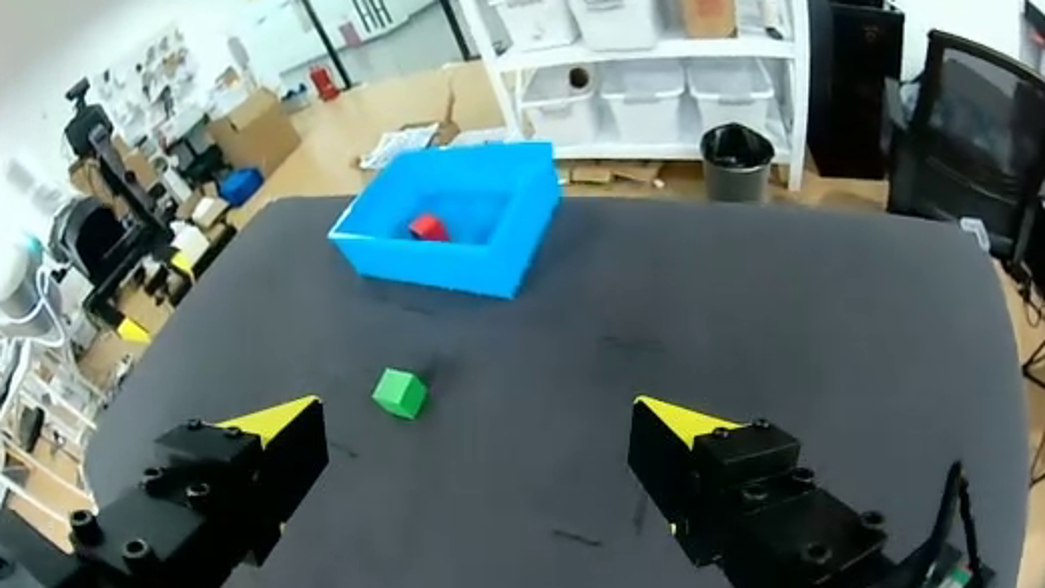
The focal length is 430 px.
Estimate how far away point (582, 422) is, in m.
0.29
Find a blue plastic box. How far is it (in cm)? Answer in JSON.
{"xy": [494, 193], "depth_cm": 52.8}
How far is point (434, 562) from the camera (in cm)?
24.6
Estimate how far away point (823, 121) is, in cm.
115.3
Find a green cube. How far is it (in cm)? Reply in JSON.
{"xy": [402, 394], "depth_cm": 33.1}
